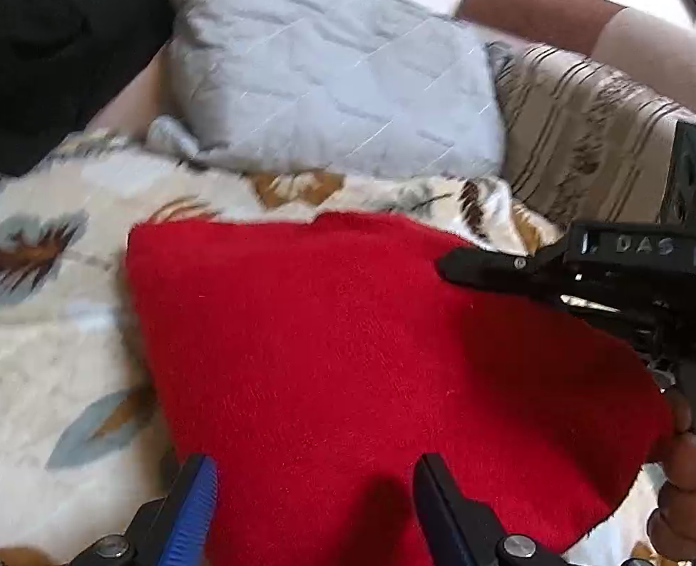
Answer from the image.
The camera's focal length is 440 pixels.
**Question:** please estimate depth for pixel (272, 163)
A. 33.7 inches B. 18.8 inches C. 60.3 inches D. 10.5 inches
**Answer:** B

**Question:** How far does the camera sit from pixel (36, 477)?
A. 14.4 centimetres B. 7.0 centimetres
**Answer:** A

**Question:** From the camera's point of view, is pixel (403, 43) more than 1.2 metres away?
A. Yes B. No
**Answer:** B

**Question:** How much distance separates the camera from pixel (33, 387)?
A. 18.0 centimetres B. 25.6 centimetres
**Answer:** A

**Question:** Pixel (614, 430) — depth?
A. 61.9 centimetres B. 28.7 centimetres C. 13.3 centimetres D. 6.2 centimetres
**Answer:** C

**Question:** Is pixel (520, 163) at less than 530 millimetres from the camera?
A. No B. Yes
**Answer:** A

